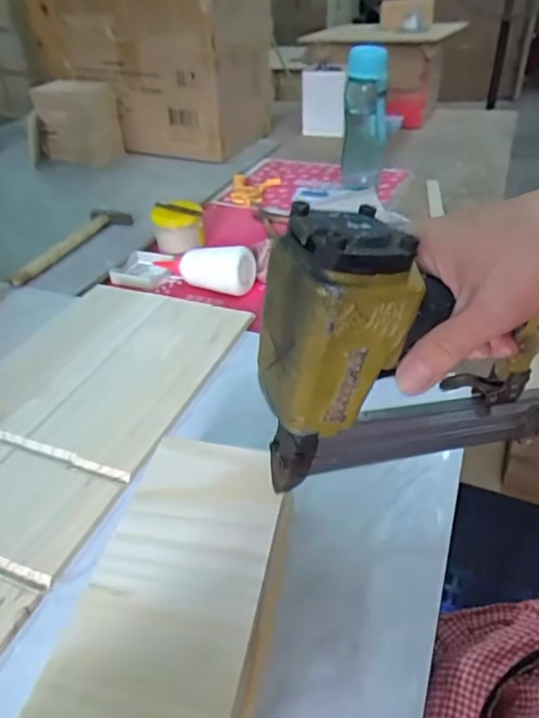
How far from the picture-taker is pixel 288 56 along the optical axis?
7.204ft

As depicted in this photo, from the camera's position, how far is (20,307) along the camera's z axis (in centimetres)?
68.5

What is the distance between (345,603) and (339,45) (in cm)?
137.4

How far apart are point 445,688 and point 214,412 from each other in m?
0.285

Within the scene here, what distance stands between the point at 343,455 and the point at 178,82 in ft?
3.358

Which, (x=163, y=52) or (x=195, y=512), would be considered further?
(x=163, y=52)

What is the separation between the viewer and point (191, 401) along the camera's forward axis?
1.707 feet

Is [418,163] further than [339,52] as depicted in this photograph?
No

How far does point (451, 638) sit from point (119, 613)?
26.4 centimetres

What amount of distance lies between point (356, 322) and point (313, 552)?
0.225m

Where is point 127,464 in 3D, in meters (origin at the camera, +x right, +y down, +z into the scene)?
(-0.122, 0.091, 0.454)

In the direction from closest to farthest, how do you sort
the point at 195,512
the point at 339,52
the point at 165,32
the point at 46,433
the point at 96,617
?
the point at 96,617 < the point at 195,512 < the point at 46,433 < the point at 165,32 < the point at 339,52

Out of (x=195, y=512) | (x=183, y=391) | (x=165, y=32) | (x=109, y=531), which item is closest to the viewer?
(x=195, y=512)

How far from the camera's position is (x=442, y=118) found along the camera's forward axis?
140.1 centimetres

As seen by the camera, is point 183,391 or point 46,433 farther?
point 183,391

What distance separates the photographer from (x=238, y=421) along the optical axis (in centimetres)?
50.2

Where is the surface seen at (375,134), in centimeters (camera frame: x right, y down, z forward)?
(21.4, -45.4, 105.9)

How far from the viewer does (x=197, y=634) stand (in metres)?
0.285

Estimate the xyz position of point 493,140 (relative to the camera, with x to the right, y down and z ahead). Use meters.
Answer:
(0.534, -0.521, 1.253)

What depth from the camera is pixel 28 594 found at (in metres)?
0.361

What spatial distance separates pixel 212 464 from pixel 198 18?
95.8 centimetres

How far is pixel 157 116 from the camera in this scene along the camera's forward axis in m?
1.153

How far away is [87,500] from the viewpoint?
0.422 metres
